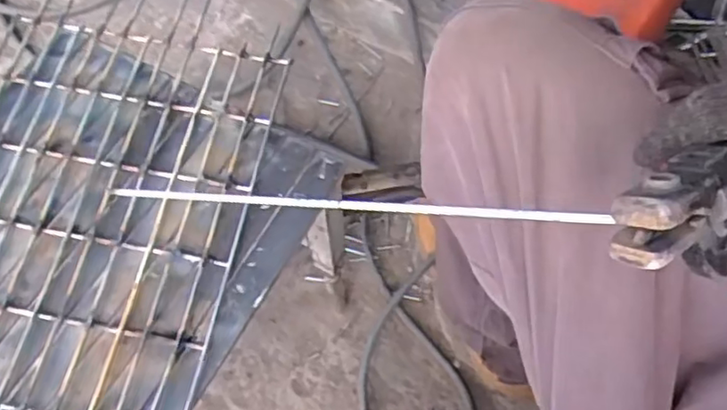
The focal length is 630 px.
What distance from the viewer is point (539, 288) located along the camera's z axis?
1.131 ft

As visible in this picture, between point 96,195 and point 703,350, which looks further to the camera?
point 96,195

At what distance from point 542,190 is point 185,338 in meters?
0.234

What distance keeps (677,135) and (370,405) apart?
54.9 cm

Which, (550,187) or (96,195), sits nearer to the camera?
(550,187)

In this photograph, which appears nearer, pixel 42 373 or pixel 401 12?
pixel 42 373

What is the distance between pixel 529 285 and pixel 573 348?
4.3cm

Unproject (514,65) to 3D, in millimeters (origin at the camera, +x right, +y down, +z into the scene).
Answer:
(87, -81, 361)

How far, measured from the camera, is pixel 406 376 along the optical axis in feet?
2.497

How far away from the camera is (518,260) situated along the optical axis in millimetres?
355

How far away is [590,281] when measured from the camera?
12.61 inches

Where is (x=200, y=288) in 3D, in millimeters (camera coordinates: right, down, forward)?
(-106, 54, 407)

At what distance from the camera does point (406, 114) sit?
0.906 metres

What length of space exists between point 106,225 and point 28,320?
75mm

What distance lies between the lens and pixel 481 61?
369mm

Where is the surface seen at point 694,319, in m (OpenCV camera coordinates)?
(0.187, 0.065, 0.353)

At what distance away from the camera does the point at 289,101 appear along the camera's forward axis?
37.03 inches

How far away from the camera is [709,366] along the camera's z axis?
340mm

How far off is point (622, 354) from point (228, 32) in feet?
2.771

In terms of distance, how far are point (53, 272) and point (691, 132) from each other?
0.382 meters

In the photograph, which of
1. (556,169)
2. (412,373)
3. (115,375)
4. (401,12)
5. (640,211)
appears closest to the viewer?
(640,211)

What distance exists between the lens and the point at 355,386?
2.484ft

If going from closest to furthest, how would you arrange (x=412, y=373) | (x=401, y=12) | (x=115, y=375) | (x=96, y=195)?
(x=115, y=375), (x=96, y=195), (x=412, y=373), (x=401, y=12)
